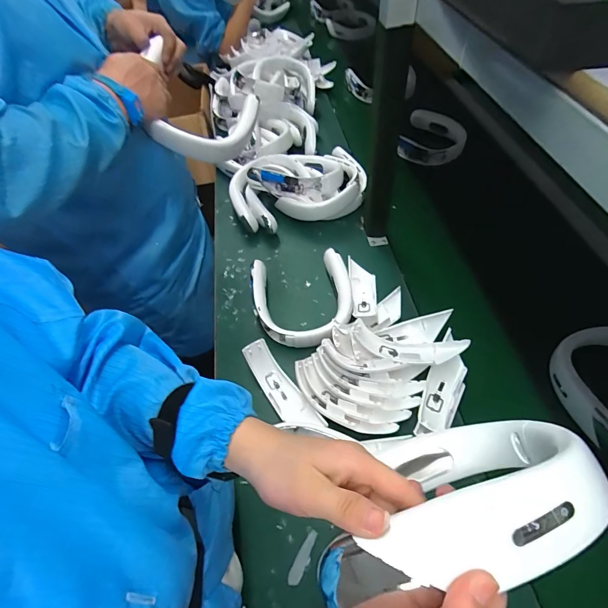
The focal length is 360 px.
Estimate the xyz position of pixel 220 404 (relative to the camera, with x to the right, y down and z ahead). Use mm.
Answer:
(-66, 80, 284)

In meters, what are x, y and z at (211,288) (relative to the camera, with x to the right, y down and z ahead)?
(-0.206, -0.035, 0.795)

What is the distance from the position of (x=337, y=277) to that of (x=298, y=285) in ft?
0.324

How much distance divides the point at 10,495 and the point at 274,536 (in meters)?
0.410

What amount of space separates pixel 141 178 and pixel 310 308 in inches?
14.70

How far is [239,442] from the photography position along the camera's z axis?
26.6 cm

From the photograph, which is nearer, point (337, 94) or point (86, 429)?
point (86, 429)

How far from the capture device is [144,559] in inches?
9.38

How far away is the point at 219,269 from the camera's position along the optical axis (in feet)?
2.604

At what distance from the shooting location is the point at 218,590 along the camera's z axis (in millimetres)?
331

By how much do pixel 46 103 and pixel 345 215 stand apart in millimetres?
592

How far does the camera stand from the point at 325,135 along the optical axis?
3.899ft

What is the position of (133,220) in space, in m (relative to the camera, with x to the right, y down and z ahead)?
(-0.288, -0.141, 0.605)

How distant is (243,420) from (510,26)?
0.401 m

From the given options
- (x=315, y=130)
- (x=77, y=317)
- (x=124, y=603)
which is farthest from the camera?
(x=315, y=130)

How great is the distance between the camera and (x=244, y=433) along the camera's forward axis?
10.71 inches

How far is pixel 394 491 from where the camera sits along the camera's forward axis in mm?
231

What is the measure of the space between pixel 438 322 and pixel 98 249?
0.587 metres

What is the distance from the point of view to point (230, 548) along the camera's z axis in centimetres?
39.2

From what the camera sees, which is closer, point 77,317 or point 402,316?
point 77,317

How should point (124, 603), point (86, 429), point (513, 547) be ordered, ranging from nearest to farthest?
point (513, 547) < point (124, 603) < point (86, 429)

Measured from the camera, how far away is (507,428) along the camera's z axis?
33.3cm

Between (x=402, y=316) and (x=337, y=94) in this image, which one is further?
(x=337, y=94)
